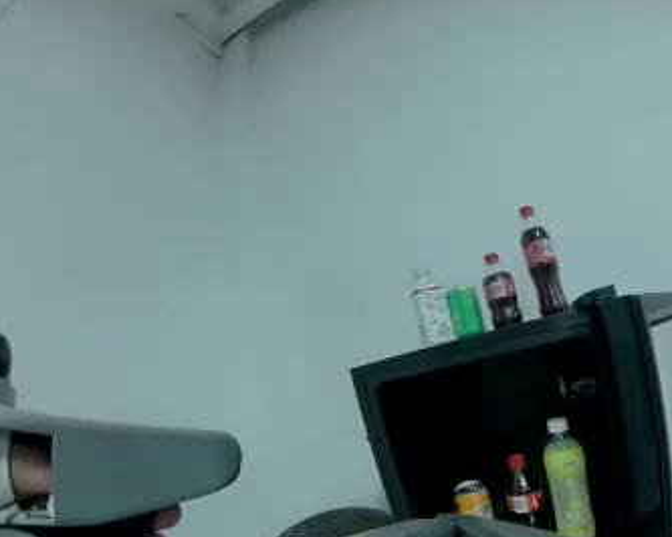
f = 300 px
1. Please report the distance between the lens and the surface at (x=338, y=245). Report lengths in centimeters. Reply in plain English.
99.4 centimeters or so.
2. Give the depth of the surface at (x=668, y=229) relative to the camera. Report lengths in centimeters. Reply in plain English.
Roughly 49.3 centimeters.
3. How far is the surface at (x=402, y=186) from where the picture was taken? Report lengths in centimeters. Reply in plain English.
I'd estimate 91.8 centimeters.
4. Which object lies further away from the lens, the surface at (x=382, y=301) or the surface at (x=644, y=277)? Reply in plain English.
The surface at (x=382, y=301), by depth.
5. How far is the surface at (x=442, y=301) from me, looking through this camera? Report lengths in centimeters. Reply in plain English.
58.2 centimeters or so.
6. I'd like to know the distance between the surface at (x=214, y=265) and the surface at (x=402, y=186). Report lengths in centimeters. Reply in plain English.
roughly 68.9 centimeters
